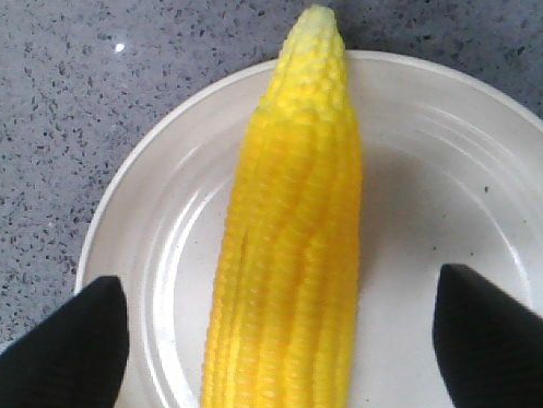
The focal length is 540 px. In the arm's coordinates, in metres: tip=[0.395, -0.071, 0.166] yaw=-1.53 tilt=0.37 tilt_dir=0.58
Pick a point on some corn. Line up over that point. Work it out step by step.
Corn: at (279, 348)
Spot straight below the gripper: (302, 266)
Error right in the picture ≈ -0.006 m
Error up in the picture ≈ -0.024 m
Picture right, in the arm's axes = (cos(yaw), sin(yaw)) = (cos(-1.53), sin(-1.53)) = (0.041, -0.999)
Picture up, in the arm's axes = (-sin(yaw), cos(yaw)) = (0.999, 0.041)
Move = error right × picture right + error up × picture up = -0.006 × (0.041, -0.999) + (-0.024) × (0.999, 0.041) = (-0.024, 0.005) m
New position = tip + move = (0.395, -0.071) + (-0.024, 0.005) = (0.371, -0.066) m
Length of the move = √((-0.024)² + 0.005²) = 0.025 m
Already lined up (within 0.02 m)? 0.025 ≥ 0.02, so no
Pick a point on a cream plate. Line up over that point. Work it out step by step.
Cream plate: at (473, 184)
Spot straight below the gripper: (302, 266)
Error right in the picture ≈ 0.056 m
Error up in the picture ≈ 0.022 m
Picture right, in the arm's axes = (cos(yaw), sin(yaw)) = (cos(-1.53), sin(-1.53)) = (0.041, -0.999)
Picture up, in the arm's axes = (-sin(yaw), cos(yaw)) = (0.999, 0.041)
Move = error right × picture right + error up × picture up = 0.056 × (0.041, -0.999) + 0.022 × (0.999, 0.041) = (0.024, -0.055) m
New position = tip + move = (0.395, -0.071) + (0.024, -0.055) = (0.419, -0.126) m
Length of the move = √(0.024² + (-0.055)²) = 0.060 m
Already lined up (within 0.02 m)? 0.060 ≥ 0.02, so no
